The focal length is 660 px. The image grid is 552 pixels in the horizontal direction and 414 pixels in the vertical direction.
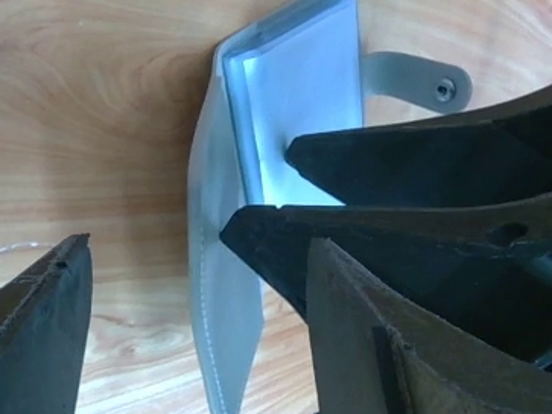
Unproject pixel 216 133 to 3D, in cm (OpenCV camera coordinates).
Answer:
(-1.9, -2.3, 20.6)

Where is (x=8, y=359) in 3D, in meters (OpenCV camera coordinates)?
(-0.034, 0.020, 0.082)

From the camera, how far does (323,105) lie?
26.0 centimetres

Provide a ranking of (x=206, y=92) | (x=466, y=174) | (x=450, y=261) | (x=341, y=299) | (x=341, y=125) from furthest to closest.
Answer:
1. (x=341, y=125)
2. (x=466, y=174)
3. (x=206, y=92)
4. (x=450, y=261)
5. (x=341, y=299)

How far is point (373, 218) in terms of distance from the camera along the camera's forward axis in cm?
17.3

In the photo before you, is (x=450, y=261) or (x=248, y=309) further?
(x=248, y=309)

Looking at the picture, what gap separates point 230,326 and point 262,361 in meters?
0.09

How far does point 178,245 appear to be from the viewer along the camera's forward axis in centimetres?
23.1

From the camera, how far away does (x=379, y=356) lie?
0.09 metres

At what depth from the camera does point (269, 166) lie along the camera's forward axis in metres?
0.24

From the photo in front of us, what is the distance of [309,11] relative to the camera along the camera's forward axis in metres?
0.24

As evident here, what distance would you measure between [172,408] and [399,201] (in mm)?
117

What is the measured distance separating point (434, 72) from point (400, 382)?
0.22 meters

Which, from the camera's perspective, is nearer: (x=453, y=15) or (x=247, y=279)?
(x=247, y=279)

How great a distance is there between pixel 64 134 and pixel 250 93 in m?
0.07

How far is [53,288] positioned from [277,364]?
0.728 feet

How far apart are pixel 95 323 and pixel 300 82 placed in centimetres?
11.2

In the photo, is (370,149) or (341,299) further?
(370,149)

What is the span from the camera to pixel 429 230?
164 millimetres

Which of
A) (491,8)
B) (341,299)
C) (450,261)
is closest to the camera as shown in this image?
(341,299)

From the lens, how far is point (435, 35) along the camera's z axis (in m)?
0.35

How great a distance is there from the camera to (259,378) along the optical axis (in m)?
0.30

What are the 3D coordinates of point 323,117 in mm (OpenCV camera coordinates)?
(18, -35, 263)
